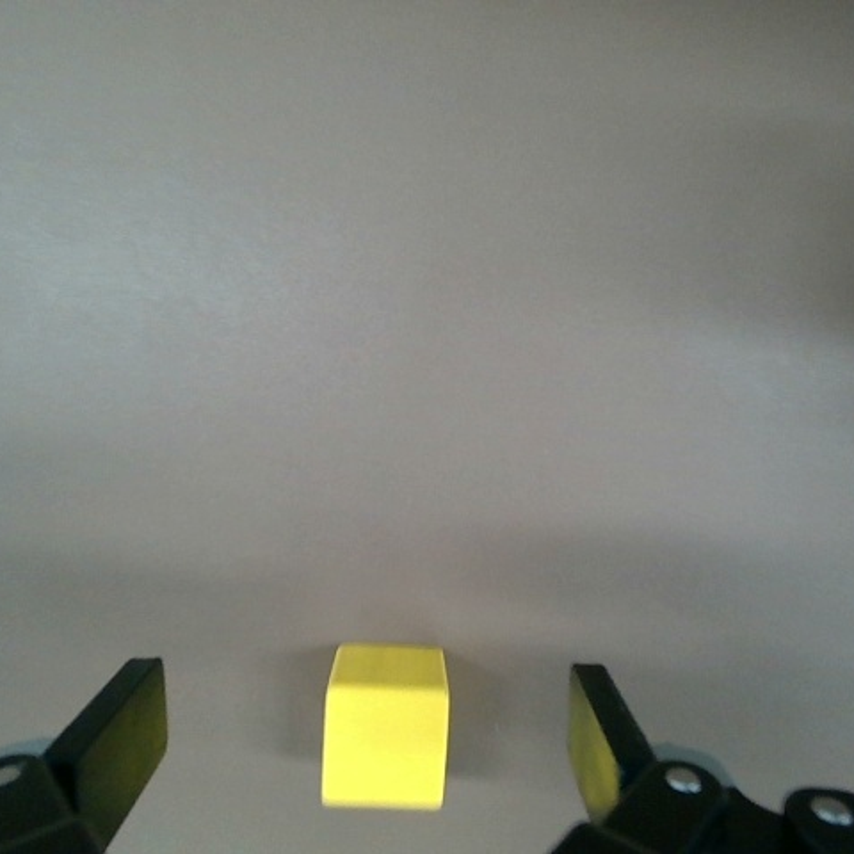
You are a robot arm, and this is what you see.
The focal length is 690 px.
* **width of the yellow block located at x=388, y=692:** 4.9 cm
